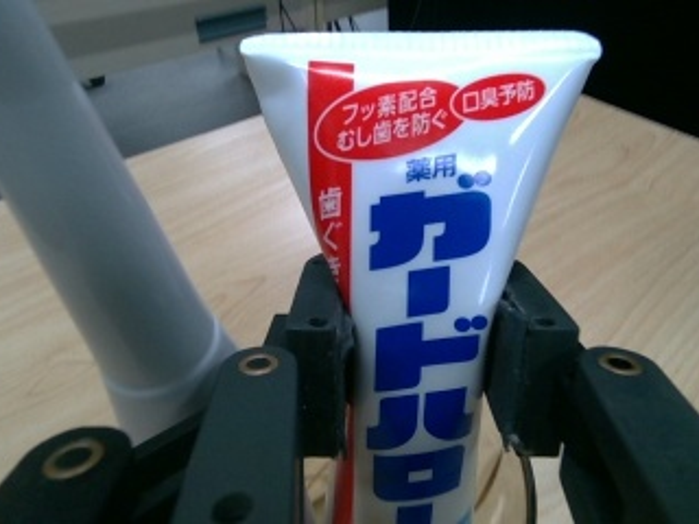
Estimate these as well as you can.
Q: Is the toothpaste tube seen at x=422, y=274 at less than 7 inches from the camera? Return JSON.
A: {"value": true}
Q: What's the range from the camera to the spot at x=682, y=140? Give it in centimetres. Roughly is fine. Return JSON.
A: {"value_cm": 40}
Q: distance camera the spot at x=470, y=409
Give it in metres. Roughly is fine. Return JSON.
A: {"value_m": 0.09}
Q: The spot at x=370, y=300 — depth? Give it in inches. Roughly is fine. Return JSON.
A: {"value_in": 3}
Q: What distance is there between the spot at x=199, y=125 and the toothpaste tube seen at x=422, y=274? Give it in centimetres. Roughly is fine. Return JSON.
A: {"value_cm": 168}
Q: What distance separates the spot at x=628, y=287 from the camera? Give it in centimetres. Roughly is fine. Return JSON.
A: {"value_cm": 28}
